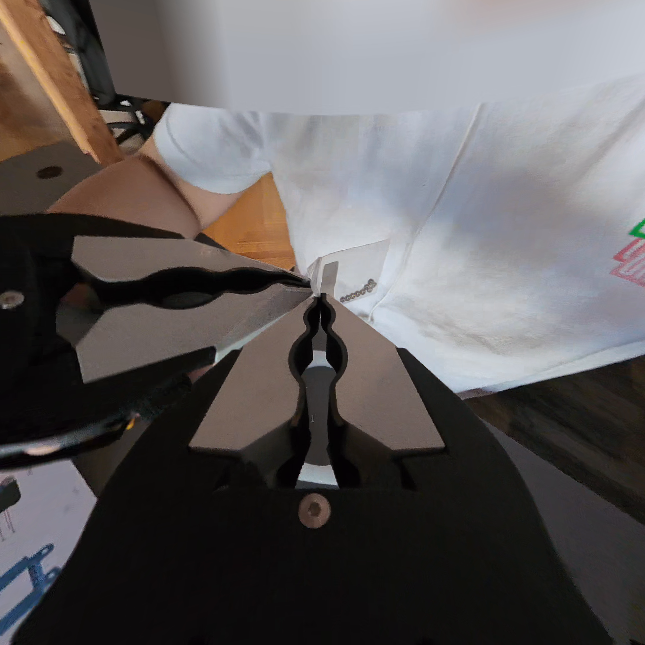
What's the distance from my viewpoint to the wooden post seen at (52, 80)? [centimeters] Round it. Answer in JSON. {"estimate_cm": 162}
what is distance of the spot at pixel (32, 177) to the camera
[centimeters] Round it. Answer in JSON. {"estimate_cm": 42}
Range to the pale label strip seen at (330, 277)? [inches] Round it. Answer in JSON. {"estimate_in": 6}
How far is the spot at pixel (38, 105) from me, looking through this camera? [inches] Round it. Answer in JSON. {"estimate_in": 106}
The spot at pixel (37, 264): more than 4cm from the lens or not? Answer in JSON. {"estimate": true}
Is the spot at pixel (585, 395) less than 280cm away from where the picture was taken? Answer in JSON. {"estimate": true}
